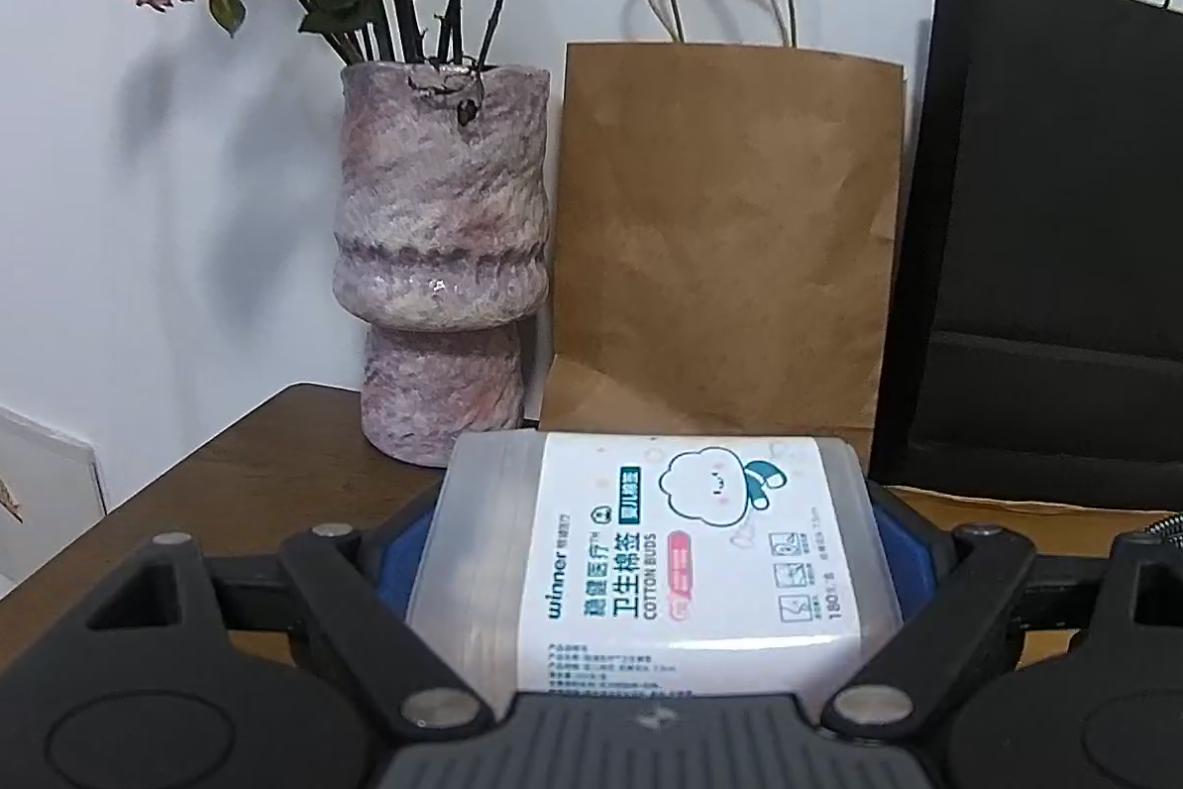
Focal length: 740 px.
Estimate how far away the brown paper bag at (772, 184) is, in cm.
44.7
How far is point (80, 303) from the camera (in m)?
0.59
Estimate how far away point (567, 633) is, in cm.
8.4
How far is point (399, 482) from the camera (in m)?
0.42
